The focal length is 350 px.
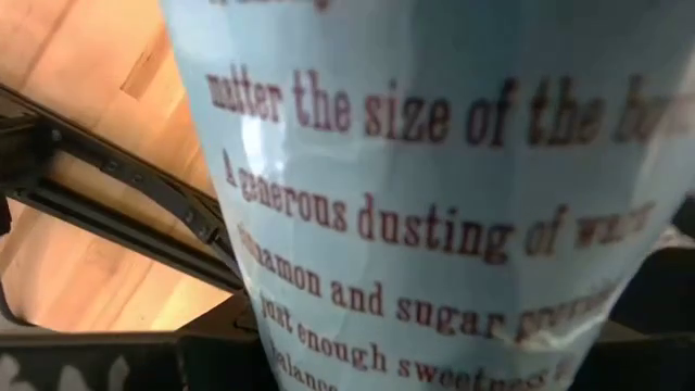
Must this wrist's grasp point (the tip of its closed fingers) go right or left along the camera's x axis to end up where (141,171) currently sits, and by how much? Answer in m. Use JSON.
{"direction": "left", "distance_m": 0.193}

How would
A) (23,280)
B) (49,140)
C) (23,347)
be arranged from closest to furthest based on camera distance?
(23,347), (49,140), (23,280)

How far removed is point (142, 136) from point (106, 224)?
0.09 meters

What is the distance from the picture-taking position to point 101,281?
1.098ft

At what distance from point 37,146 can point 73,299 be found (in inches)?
5.94

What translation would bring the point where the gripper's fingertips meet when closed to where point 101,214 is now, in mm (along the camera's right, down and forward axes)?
(-232, -5, 200)

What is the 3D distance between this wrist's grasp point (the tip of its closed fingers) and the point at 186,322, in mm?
337

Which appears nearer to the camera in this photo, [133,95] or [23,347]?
[23,347]

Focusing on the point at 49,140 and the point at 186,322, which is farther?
the point at 186,322

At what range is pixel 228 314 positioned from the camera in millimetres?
66

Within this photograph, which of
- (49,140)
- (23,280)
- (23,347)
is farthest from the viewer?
(23,280)

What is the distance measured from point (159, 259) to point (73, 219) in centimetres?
7.6

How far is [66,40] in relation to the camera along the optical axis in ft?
0.91

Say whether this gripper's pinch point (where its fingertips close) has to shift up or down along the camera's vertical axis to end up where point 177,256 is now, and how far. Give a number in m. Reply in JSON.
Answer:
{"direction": "down", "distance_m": 0.036}

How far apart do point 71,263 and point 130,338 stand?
1.223 ft

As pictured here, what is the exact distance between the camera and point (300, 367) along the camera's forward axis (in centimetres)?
6.1

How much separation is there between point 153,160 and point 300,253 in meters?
0.33

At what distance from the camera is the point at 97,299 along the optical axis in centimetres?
33.8

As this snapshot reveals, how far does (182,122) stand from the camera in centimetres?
32.2

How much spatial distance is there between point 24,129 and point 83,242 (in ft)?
0.37

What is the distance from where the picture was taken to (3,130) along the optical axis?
8.96 inches

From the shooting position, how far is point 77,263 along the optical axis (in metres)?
0.32

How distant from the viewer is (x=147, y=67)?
29.9 cm

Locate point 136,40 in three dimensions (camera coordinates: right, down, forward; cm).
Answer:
(-17.9, -13.2, 29.0)

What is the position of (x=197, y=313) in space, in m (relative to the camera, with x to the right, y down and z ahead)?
(-0.162, 0.121, 0.369)

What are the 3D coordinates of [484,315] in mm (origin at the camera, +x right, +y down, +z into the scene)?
(19, 16, 49)

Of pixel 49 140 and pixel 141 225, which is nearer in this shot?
pixel 49 140
